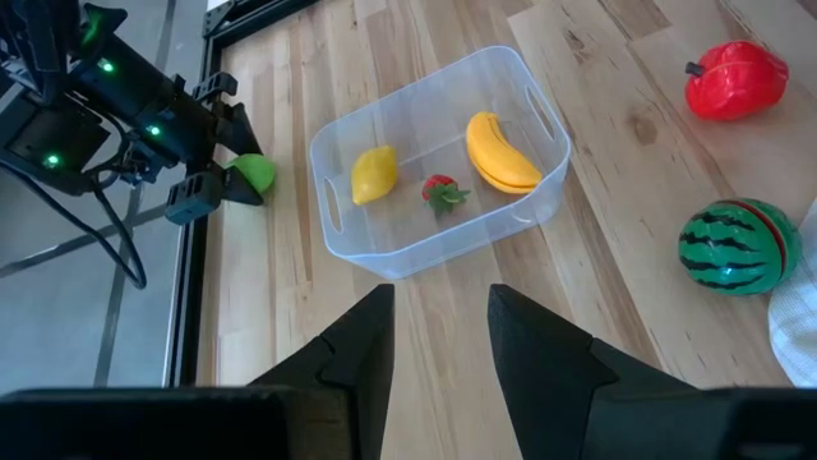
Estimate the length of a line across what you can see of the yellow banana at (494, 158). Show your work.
Actual size ≈ 3.5 cm
Opposite edges: (478, 171), (511, 146)
Size in the image = √((511 − 478)² + (171 − 146)²) = 41 px
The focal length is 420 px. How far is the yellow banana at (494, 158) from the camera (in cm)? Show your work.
Distance = focal length × actual size ÷ size in the image = 420 × 3.5 ÷ 41 = 35.9 cm
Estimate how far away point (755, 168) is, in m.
0.305
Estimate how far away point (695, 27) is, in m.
0.374
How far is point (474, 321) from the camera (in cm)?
33.1
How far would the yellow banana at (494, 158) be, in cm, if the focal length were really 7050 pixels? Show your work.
Distance = focal length × actual size ÷ size in the image = 7050 × 3.5 ÷ 41 = 601.8 cm
